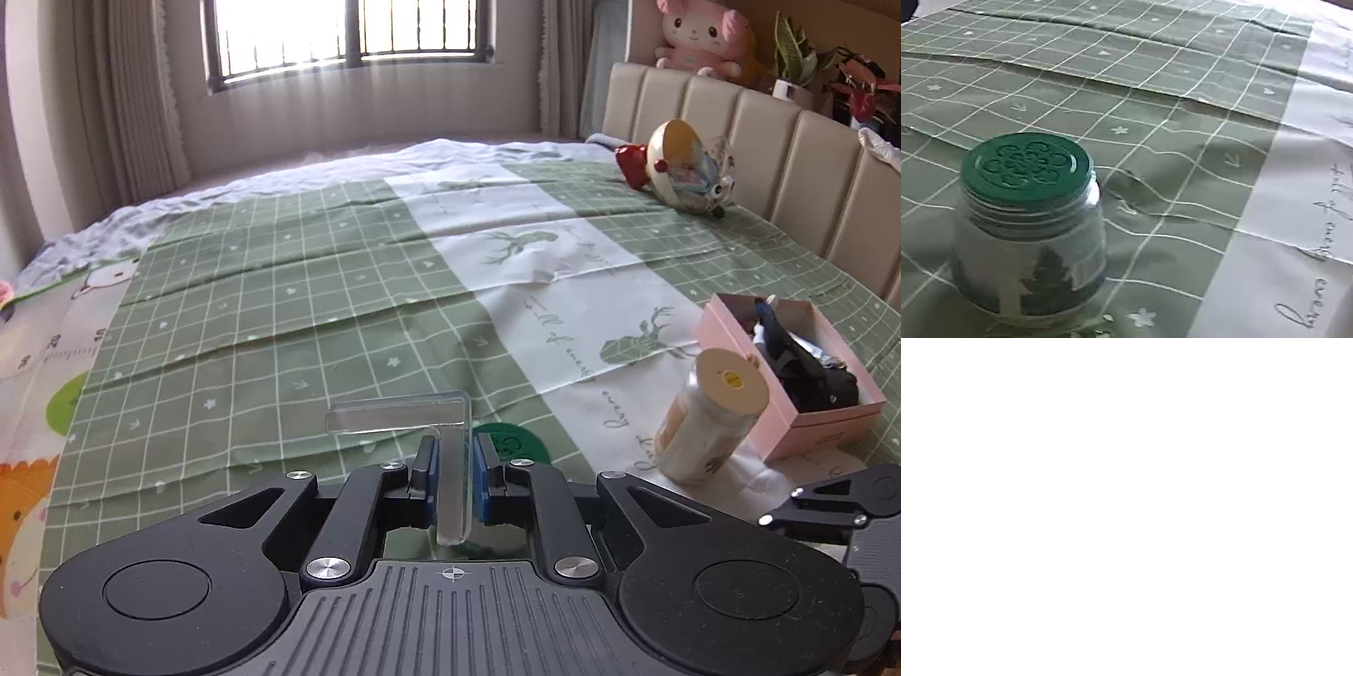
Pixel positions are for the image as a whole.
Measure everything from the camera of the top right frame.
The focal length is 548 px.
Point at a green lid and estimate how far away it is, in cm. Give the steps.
Location: (1027, 168)
Opposite edges: (962, 170), (1091, 170)
Size in the image = 1091 - 962 = 129 px
True size ≈ 6.4 cm
Distance from the camera = focal length * true size / size in the image = 548 * 6.4 / 129 = 27.2 cm
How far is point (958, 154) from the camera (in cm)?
41.8
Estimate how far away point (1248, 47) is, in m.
0.69
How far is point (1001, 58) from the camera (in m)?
0.60
